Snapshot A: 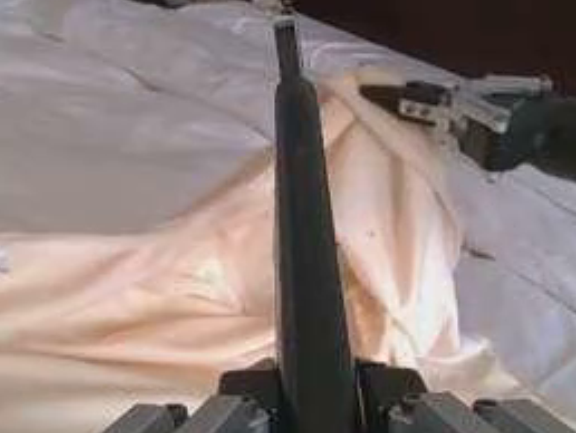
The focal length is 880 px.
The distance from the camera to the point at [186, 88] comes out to 132.7 cm.
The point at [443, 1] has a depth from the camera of 220.3 cm.
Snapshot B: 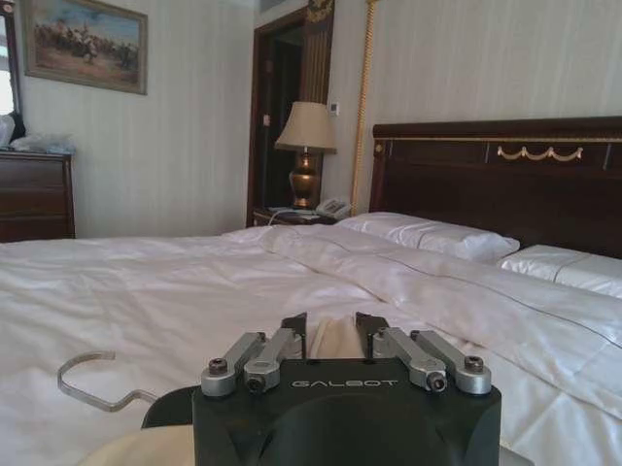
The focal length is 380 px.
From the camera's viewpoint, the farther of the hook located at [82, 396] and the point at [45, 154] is the point at [45, 154].
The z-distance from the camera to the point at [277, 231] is 163.2 cm.
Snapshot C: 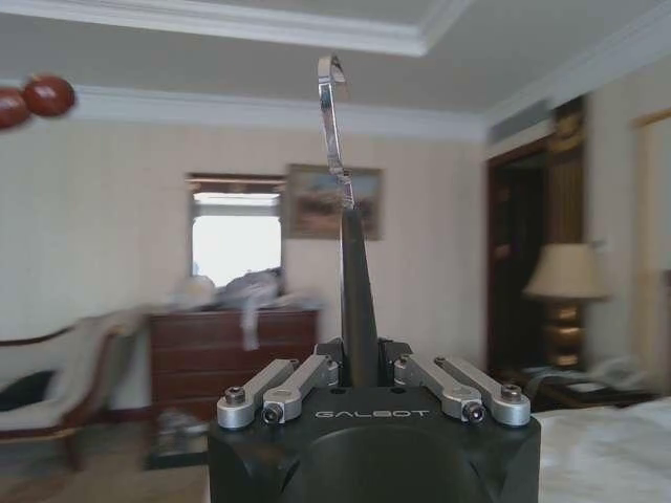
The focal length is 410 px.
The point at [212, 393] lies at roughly 280.4 cm from the camera.
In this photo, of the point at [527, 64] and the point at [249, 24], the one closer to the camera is the point at [249, 24].
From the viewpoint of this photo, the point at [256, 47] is 245.9 cm away.
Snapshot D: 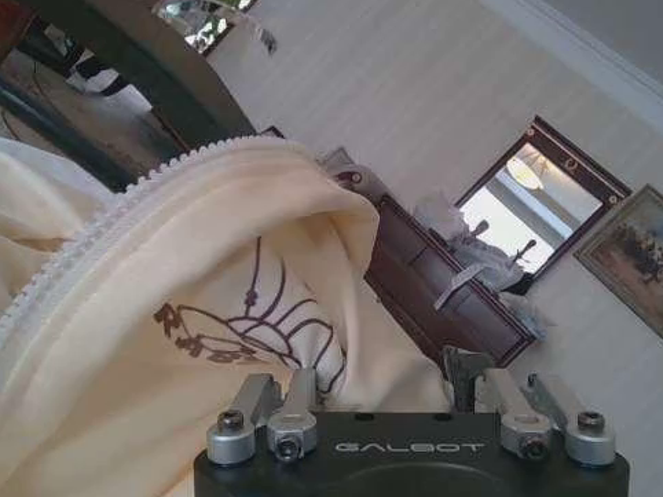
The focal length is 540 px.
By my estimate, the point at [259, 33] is 419.0 cm from the camera.
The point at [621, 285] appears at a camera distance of 307.3 cm.
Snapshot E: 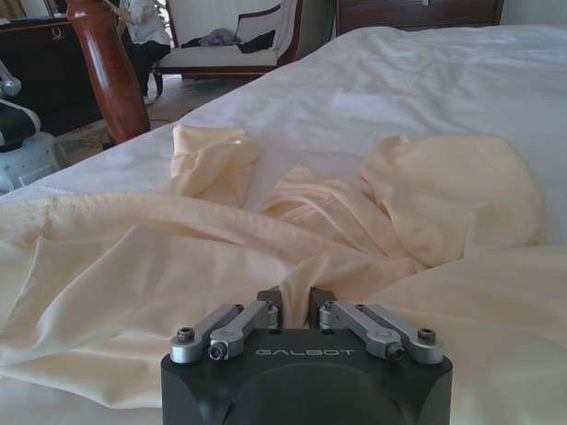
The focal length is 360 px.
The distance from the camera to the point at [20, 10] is 377.4 cm.
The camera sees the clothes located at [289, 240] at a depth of 28.8 cm.
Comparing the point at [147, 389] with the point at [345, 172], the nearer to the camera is the point at [147, 389].
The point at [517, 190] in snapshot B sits 173.1 cm from the camera.
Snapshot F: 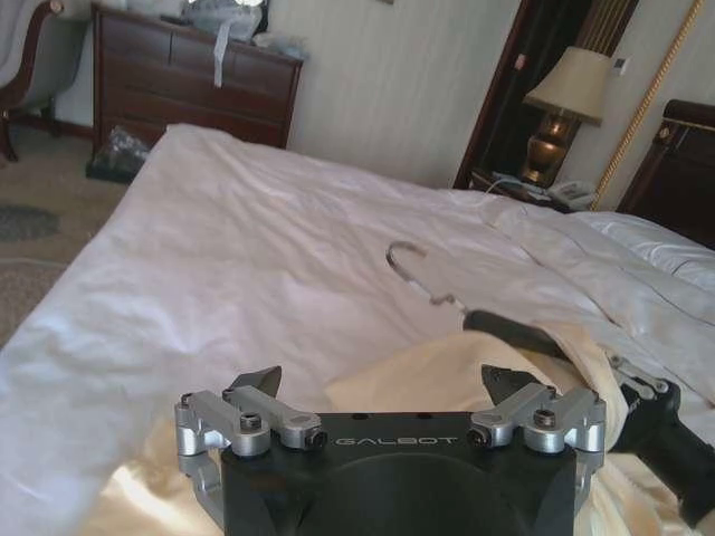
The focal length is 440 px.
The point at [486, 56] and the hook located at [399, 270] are 324.3 cm apart.
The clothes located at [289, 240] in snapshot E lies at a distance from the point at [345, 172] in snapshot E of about 17.5 cm.
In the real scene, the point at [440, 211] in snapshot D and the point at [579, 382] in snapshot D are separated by 129.6 cm, point to point.
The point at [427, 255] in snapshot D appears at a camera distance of 302.8 cm.
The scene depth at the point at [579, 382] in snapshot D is 308.1 cm.
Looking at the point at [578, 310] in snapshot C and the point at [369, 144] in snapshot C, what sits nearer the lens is the point at [578, 310] in snapshot C.
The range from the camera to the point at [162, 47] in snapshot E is 352.2 cm.
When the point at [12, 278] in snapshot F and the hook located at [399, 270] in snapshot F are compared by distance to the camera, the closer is the hook located at [399, 270] in snapshot F.
